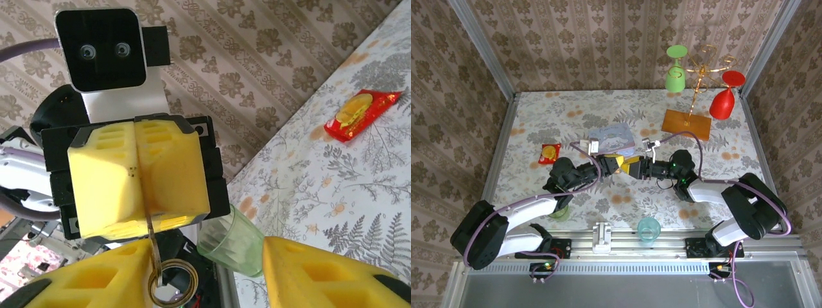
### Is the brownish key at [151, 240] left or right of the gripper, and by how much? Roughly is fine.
left: 2 cm

